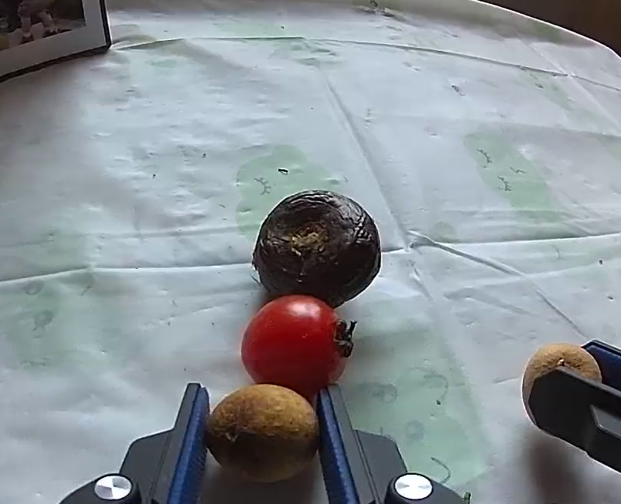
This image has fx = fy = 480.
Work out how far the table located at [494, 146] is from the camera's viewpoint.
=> 249 millimetres.
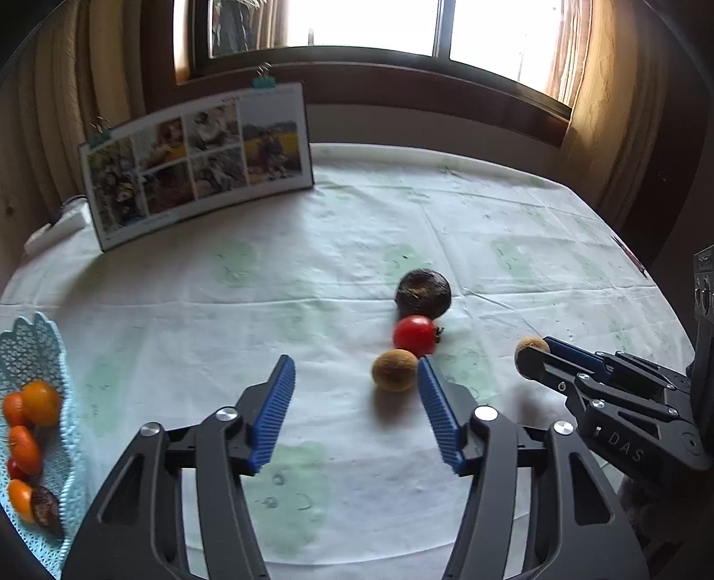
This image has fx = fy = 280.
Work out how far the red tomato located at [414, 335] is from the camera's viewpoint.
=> 163 millimetres.
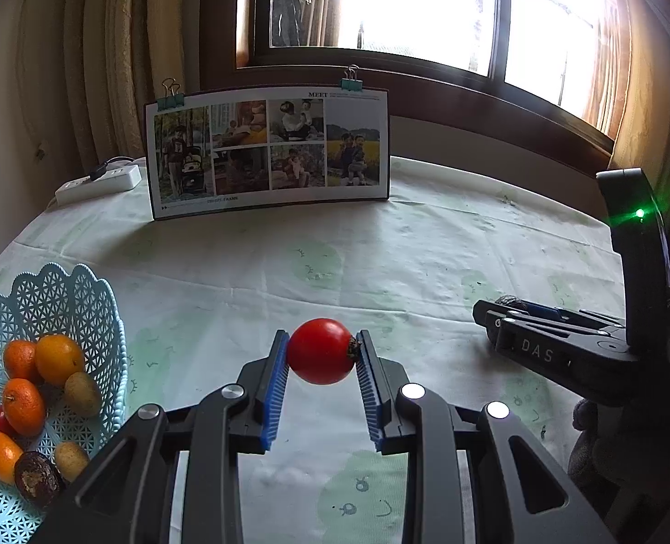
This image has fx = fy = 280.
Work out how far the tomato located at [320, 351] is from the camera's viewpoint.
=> 106 millimetres.
